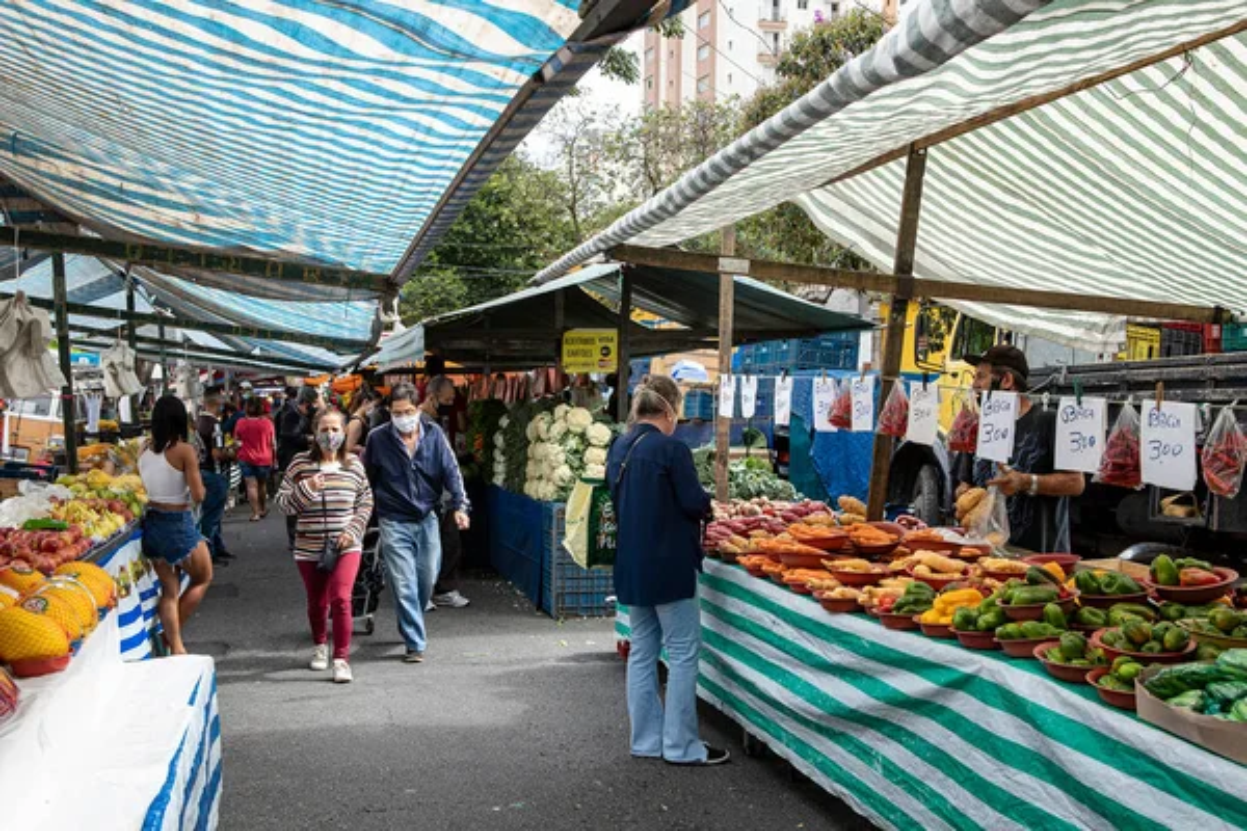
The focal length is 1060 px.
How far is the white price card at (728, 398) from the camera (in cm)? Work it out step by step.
Opposite edges: (728, 374), (725, 417)
Actual size: about 36.0 cm
Size in the image = sqrt((728 - 725)^2 + (417 - 374)^2) = 43 px
Depth = focal length * actual size / size in the image = 1060 * 36.0 / 43 = 887.4 cm
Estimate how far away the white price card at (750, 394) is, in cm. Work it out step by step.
Opposite edges: (749, 375), (748, 418)
Actual size: about 39.5 cm
Size in the image = sqrt((749 - 748)^2 + (418 - 375)^2) = 43 px
Depth = focal length * actual size / size in the image = 1060 * 39.5 / 43 = 973.7 cm
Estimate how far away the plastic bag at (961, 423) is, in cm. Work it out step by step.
Opposite edges: (966, 399), (960, 453)
Actual size: about 34.9 cm
Size in the image = sqrt((966 - 960)^2 + (453 - 399)^2) = 54 px
Depth = focal length * actual size / size in the image = 1060 * 34.9 / 54 = 685.1 cm
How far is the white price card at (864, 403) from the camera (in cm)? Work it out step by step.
Opposite edges: (863, 376), (863, 431)
Actual size: about 39.3 cm
Size in the image = 431 - 376 = 55 px
Depth = focal length * actual size / size in the image = 1060 * 39.3 / 55 = 757.4 cm
